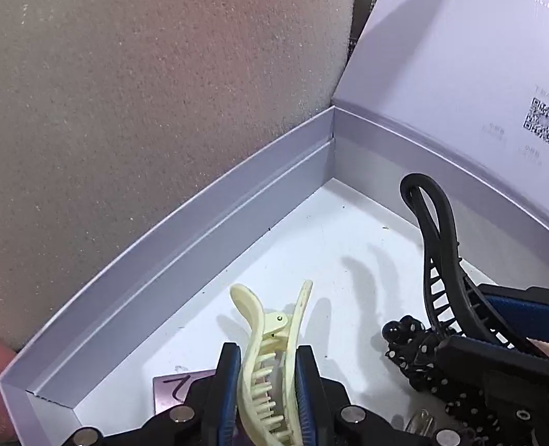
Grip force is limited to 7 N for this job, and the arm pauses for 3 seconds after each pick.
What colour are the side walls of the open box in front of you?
The box walls are a pale lilac.
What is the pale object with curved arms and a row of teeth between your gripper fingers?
It looks like a hair claw clip.
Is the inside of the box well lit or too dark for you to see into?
The inside of the box is well lit and easy to see into.
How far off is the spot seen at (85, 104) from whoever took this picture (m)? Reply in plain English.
0.100 m from the camera.
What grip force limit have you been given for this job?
7 N
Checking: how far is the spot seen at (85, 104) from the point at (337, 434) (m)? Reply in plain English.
Looks like 0.139 m.
